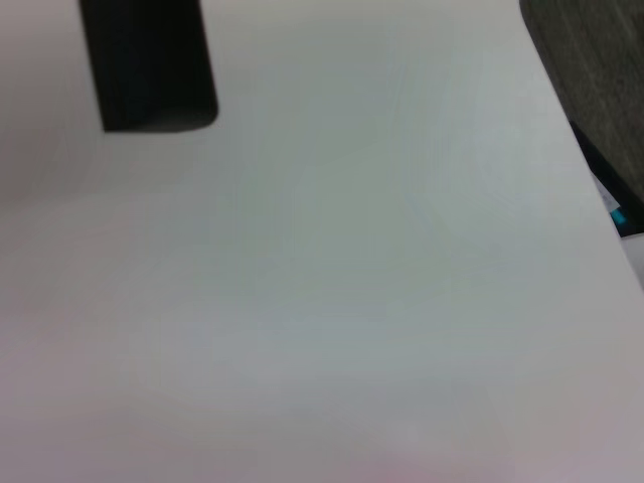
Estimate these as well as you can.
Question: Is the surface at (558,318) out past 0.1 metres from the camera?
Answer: Yes.

